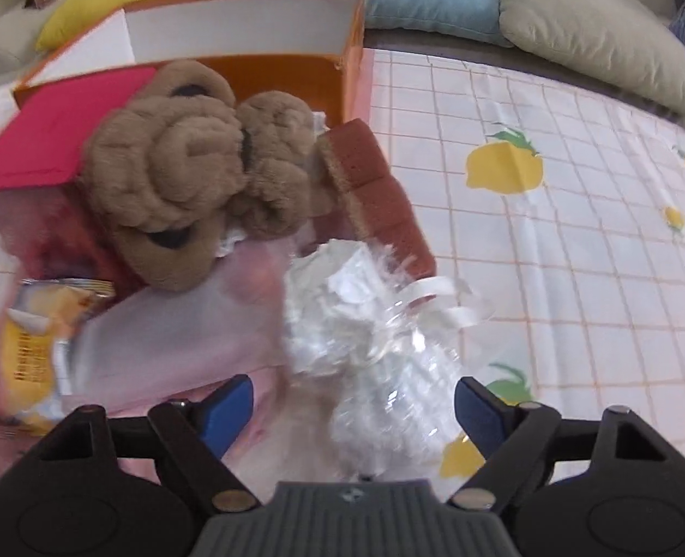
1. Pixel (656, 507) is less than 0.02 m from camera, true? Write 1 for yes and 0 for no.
0
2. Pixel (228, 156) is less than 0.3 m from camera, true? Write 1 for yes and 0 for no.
1
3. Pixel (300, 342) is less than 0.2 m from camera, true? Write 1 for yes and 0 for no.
1
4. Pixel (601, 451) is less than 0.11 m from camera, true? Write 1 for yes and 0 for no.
1
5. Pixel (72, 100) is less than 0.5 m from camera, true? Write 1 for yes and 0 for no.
1
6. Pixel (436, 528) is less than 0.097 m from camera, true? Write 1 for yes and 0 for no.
1
